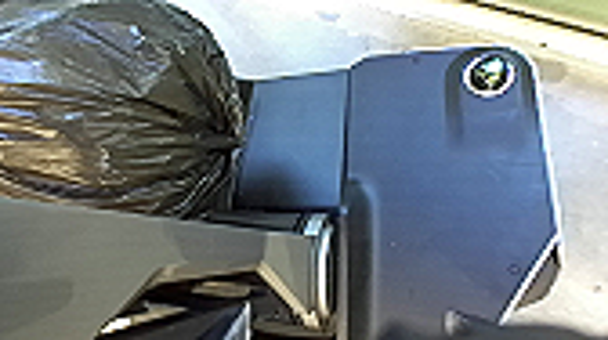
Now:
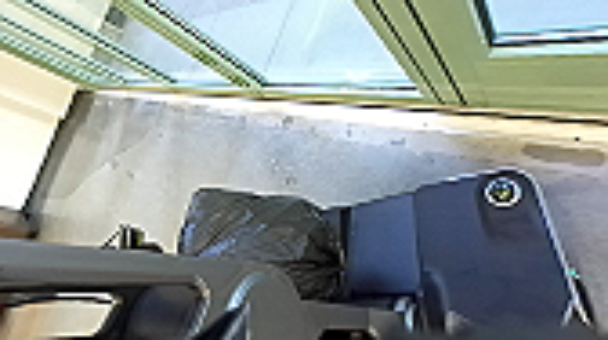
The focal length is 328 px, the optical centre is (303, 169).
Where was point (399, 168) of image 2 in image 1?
[325, 51]
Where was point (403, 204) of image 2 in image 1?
[333, 83]
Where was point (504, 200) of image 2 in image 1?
[489, 88]
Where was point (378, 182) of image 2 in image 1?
[293, 66]
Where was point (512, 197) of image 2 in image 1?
[501, 84]
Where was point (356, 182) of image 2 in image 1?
[263, 63]
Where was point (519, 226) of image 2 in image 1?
[501, 125]
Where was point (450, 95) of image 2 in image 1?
out of view
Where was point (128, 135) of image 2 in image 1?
out of view
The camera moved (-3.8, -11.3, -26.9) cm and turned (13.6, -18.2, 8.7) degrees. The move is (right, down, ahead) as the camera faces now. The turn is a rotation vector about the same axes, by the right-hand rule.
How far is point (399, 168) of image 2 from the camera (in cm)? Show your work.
Match in image 1: (325, 51)
Lens distortion: small
Without the rotation = (325, 51) rotated by (-13.6, 18.2, -8.7) degrees = (418, 119)
Parallax in y = 119 - 168 = -49 px
Pixels from centre = 119 - 169 = -50 px
Depth = (focal length · move down - pixels from centre · move ahead) / parallax = (328 · (-11.3) - (-50) · (-26.9)) / (-49) = (-3706.4 - 1345) / (-49) = -5051.4 / (-49) = 103.1 cm
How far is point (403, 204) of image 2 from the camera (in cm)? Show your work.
Match in image 1: (333, 83)
Lens distortion: small
Without the rotation = (333, 83) rotated by (-13.6, 18.2, -8.7) degrees = (433, 148)
Parallax in y = 148 - 204 = -56 px
Pixels from centre = 148 - 169 = -21 px
Depth = (focal length · move down - pixels from centre · move ahead) / parallax = (328 · (-11.3) - (-21) · (-26.9)) / (-56) = (-3706.4 - 564.9) / (-56) = -4271.3 / (-56) = 76.3 cm
